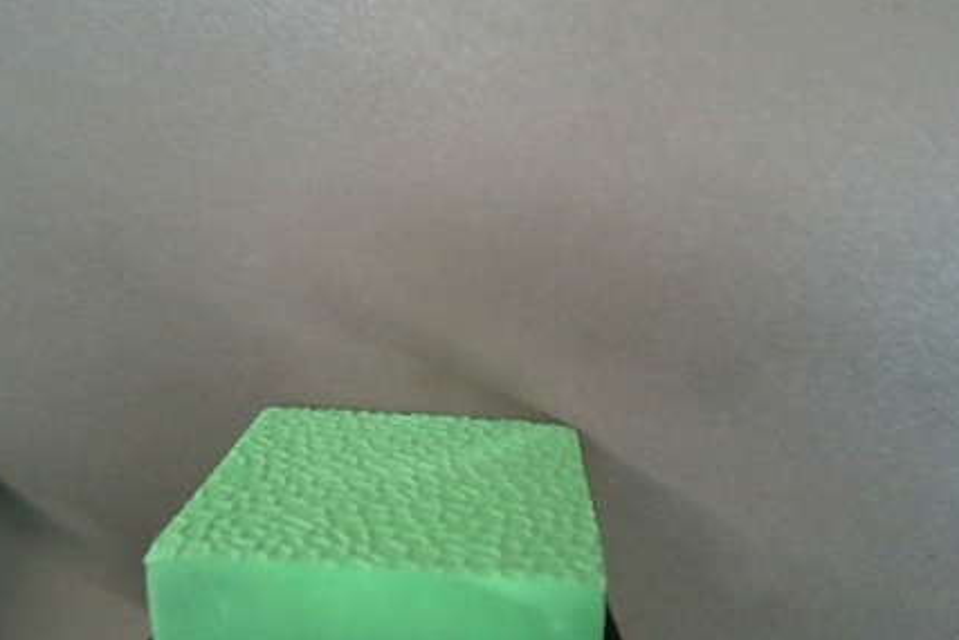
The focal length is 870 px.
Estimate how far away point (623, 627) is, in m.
0.178
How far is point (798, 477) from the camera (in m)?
0.168
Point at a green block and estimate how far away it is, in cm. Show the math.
Pixel: (380, 584)
Endpoints: (153, 625), (603, 625)
Apparent size = 603 − 153 = 450 px
Actual size ≈ 5.8 cm
Distance from the camera = focal length × actual size / apparent size = 870 × 5.8 / 450 = 11.2 cm
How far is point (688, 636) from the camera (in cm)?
17.7
